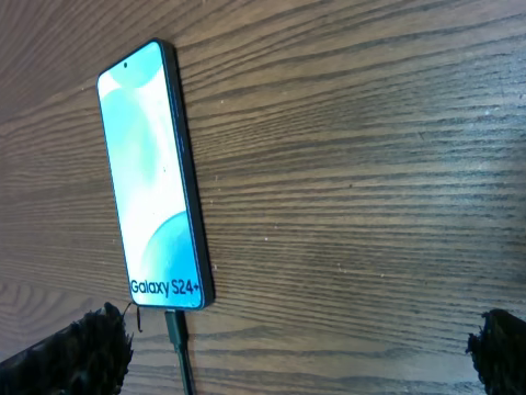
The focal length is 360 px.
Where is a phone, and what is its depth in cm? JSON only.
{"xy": [143, 114], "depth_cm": 21.2}
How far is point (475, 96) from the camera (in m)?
0.127
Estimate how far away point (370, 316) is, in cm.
15.5
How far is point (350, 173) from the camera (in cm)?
15.5
